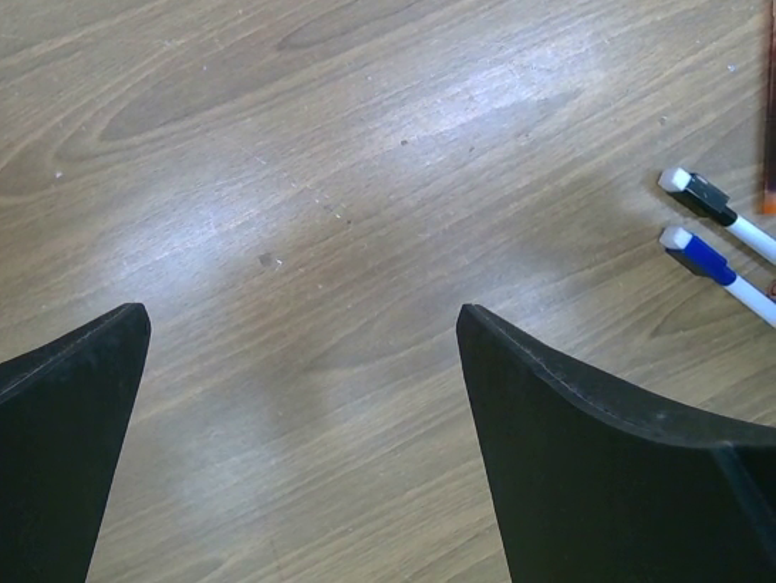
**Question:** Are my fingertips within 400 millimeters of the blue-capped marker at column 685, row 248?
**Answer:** Yes

